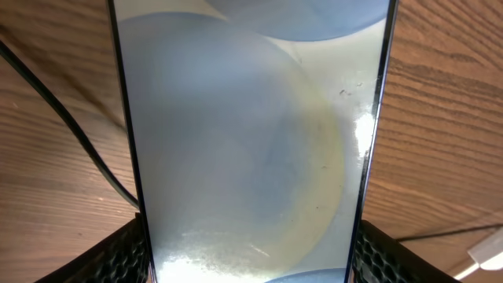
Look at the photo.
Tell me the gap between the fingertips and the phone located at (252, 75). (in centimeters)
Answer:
Measured from the fingertips, the phone located at (252, 75) is 5.7 cm away.
